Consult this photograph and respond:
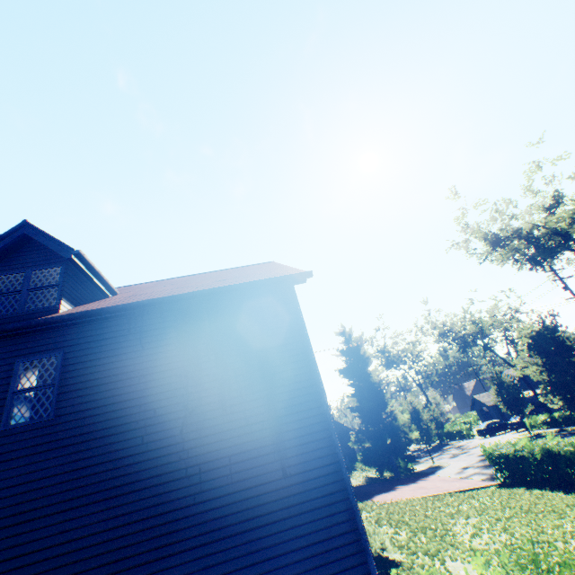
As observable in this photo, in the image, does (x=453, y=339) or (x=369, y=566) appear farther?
(x=453, y=339)

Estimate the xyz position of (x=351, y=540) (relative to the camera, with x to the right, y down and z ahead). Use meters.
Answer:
(1.25, 4.91, 5.59)

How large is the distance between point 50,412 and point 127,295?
4280 mm

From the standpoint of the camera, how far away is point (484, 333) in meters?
34.2

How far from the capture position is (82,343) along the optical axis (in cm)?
731

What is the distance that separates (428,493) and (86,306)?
1890 cm

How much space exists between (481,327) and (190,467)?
123 feet

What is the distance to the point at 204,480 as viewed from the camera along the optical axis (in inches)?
235

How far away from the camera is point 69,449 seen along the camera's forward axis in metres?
6.12

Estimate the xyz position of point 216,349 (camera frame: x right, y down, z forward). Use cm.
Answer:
(-182, 161, 740)

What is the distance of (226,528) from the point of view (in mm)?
5582

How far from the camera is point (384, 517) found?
927 centimetres

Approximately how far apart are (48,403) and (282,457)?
5.74m

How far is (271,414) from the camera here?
21.9 ft

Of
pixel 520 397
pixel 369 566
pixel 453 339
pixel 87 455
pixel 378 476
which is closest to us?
pixel 369 566

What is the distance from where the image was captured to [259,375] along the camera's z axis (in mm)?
7129

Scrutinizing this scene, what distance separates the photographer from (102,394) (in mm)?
6715

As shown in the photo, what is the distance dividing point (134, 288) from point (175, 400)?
698 cm

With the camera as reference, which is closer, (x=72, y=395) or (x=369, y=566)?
(x=369, y=566)

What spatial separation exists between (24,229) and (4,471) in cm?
657

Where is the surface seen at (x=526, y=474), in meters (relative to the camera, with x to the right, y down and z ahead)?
(11.43, 8.98, 13.78)

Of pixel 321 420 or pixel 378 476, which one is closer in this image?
pixel 321 420

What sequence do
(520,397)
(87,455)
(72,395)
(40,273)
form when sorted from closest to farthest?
(87,455), (72,395), (40,273), (520,397)
